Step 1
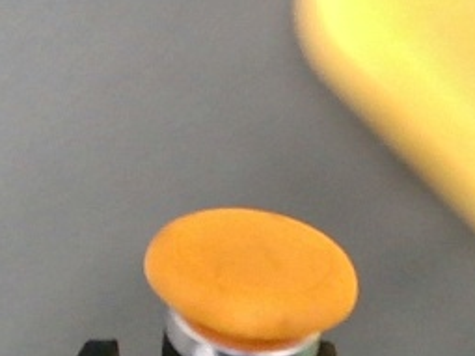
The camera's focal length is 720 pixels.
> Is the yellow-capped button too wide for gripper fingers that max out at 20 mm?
Yes.
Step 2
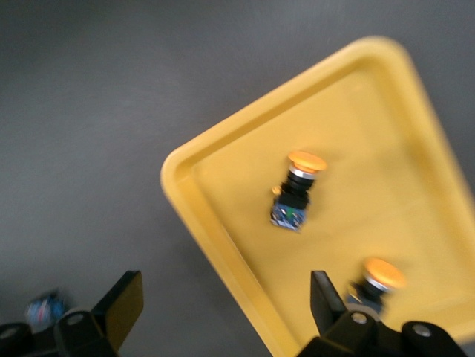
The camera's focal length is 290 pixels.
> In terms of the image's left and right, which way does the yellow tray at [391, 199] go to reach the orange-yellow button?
Left.
